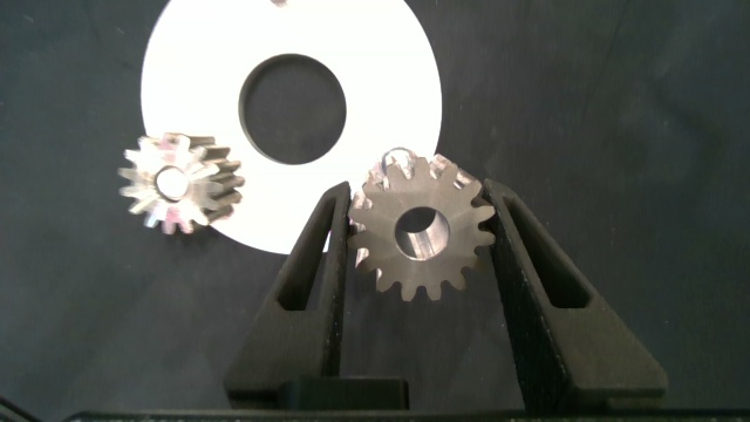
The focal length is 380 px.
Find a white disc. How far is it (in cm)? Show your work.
Pixel: (215, 36)
Opposite edges: (145, 126), (440, 126)
Span in pixels = 440 - 145 = 295 px
Physical span ≈ 13.5 cm
Distance from the camera = focal length · physical span / span in pixels = 380 · 13.5 / 295 = 17.4 cm
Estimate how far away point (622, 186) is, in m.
0.184
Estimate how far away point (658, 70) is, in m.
0.173
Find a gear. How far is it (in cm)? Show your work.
Pixel: (181, 176)
Opposite edges: (179, 134), (184, 232)
Span in pixels = √((184 - 179)² + (232 - 134)²) = 98 px
Physical span ≈ 3.9 cm
Distance from the camera = focal length · physical span / span in pixels = 380 · 3.9 / 98 = 15.1 cm
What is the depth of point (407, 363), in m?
0.205
